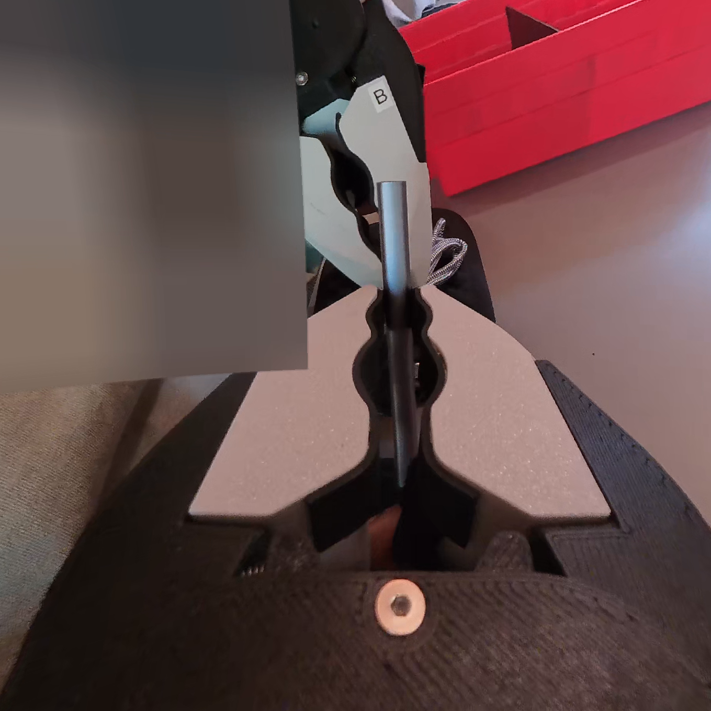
Work out how far pixel column 72, row 613 is from the camera's viewpoint. Use centimetres.
Answer:
6.0 cm
I want the depth gap: how far behind pixel column 363, row 332 is pixel column 461, row 279? Use centimetres.
Answer:
16.8 cm
How far from the camera would you say pixel column 80, row 453 is? Use centimetres.
Answer:
22.1 cm
What depth would a depth sensor at the camera report for pixel column 508, row 307? Use centimetres.
Answer:
26.6 cm
Give me the depth of pixel column 342, row 37. Use centimetres.
Answer:
16.6 cm
How far from the camera would you say pixel column 610, row 425 is? Use centimetres.
Answer:
7.6 cm
Give me the direct distance from pixel column 461, row 279 to pixel column 610, row 425. Use centimetres.
Answer:
20.8 cm
